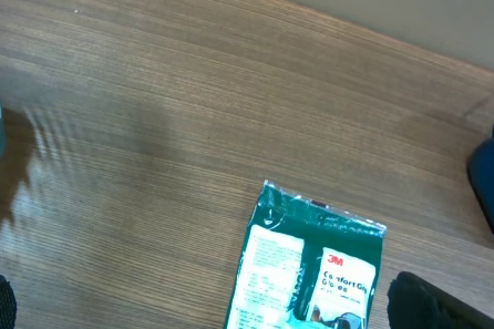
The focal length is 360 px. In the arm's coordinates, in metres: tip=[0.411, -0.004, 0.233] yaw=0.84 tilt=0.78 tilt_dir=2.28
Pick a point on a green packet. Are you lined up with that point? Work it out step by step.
Green packet: pixel (310, 252)
Where the gripper would land if it went straight down: (164, 288)
Gap right in the image ≈ 0.136 m
Gap up in the image ≈ 0.034 m
Image right, in the arm's axes = (cos(yaw), sin(yaw)) = (cos(0.84), sin(0.84)) = (0.667, 0.745)
Image up, in the arm's axes = (-sin(yaw), cos(yaw)) = (-0.745, 0.667)
Move = gap right * image right + gap up * image up = 0.136 * (0.667, 0.745) + 0.034 * (-0.745, 0.667) = (0.065, 0.124) m
Target = tip + move = (0.411, -0.004) + (0.065, 0.124) = (0.476, 0.120) m
Length of the move = sqrt(0.065^2 + 0.124^2) = 0.140 m
Lined up (within 0.02 m)? 0.140 >= 0.02, so no
